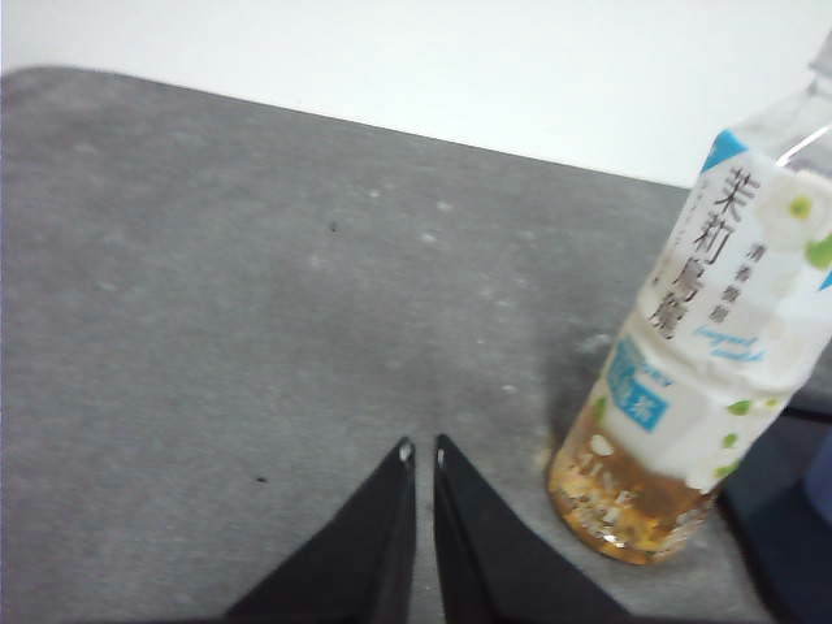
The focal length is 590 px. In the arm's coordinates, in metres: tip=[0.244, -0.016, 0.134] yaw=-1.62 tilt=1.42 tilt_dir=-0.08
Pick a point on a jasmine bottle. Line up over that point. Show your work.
Jasmine bottle: pixel (710, 376)
Where the gripper would land: below the picture
Gap right in the picture ~ 0.099 m
Gap up in the picture ~ 0.070 m
Picture right, in the arm's axes = (cos(yaw), sin(yaw)) = (cos(-1.62), sin(-1.62)) = (-0.049, -0.999)
Picture up, in the arm's axes = (-sin(yaw), cos(yaw)) = (0.999, -0.049)
Move = gap right * picture right + gap up * picture up = 0.099 * (-0.049, -0.999) + 0.070 * (0.999, -0.049) = (0.065, -0.102) m
Goal = tip + move = (0.244, -0.016) + (0.065, -0.102) = (0.309, -0.118) m
Distance to move = sqrt(0.065**2 + (-0.102)**2) = 0.121 m
Already lined up (within 0.02 m)? 0.121 >= 0.02, so no
